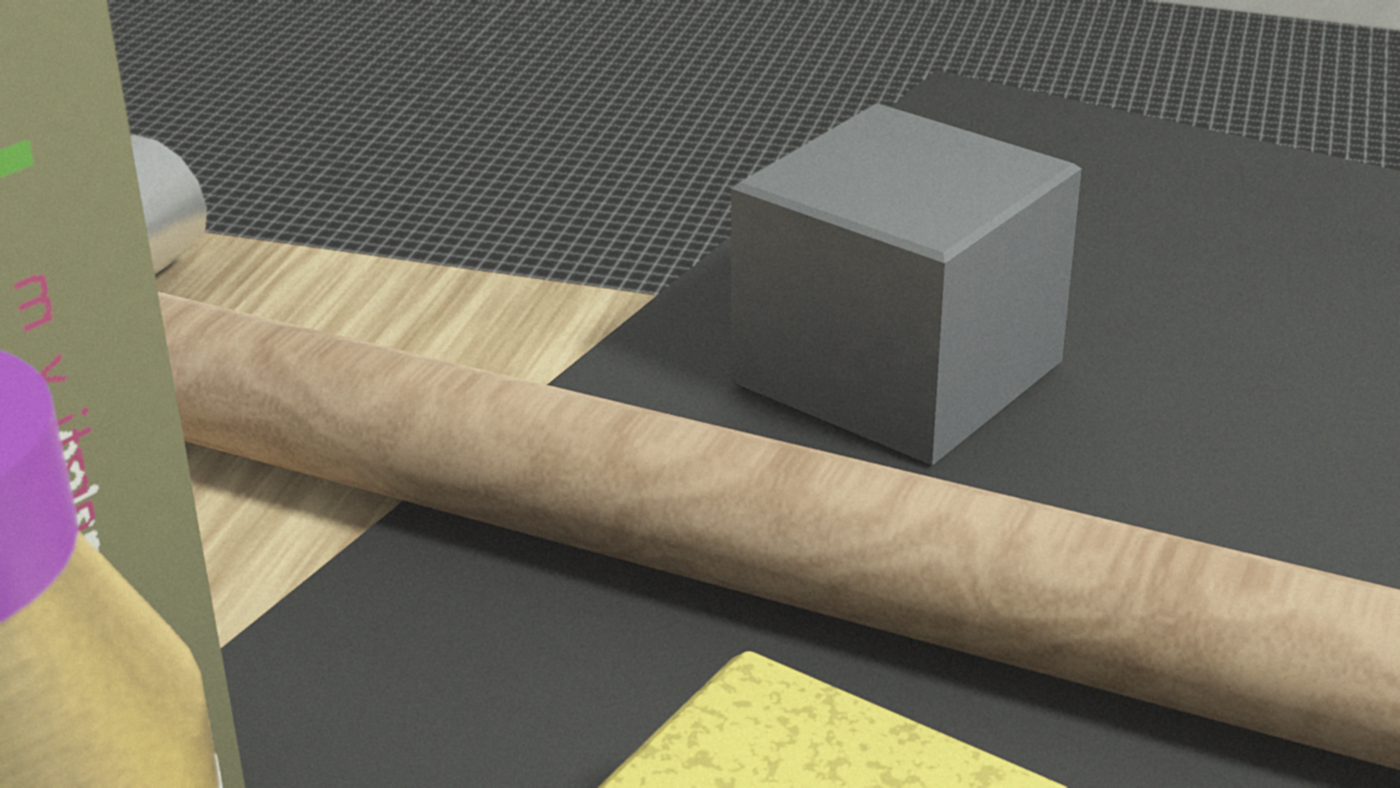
**Question:** Calculate the distance from the surface at (1317, 46) to the block at (901, 278). I need it in metres.
**Answer:** Approximately 2.59 m

**Question:** is the block at (901, 278) further away than 0.1 m from cam
**Answer:** Yes

**Question:** The surface at (136, 679) and the surface at (48, 313): distance in metres?
**Answer:** Approximately 0.07 m

